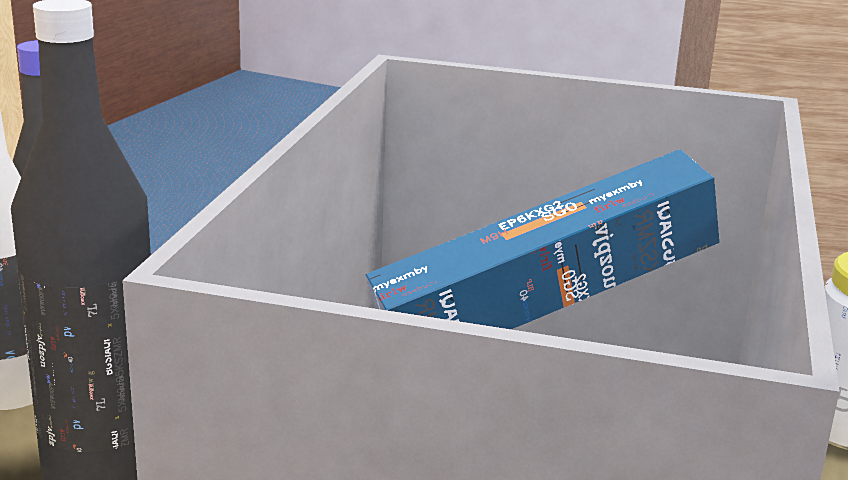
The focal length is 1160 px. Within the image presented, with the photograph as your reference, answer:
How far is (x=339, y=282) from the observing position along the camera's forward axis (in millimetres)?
809

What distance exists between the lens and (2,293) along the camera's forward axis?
772 millimetres

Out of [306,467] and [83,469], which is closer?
[306,467]

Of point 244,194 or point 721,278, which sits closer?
point 244,194

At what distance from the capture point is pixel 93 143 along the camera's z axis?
0.643m

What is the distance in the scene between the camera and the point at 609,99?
0.824 meters

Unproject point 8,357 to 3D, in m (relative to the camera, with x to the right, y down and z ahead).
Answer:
(-0.283, 0.080, 0.792)

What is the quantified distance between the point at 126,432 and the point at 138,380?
0.189 m

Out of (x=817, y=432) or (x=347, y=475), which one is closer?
(x=817, y=432)

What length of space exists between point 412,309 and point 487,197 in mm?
259

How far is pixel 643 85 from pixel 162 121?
3.478 metres

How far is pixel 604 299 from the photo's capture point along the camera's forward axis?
0.885 m

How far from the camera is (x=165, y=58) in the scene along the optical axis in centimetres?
426.7

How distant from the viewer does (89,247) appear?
64.5 cm

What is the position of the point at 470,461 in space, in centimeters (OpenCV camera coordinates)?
(2.0, 9.5, 50.0)

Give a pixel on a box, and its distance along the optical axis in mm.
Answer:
(559, 248), 646 mm

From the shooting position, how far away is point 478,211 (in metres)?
0.883

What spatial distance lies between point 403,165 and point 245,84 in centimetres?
377.4
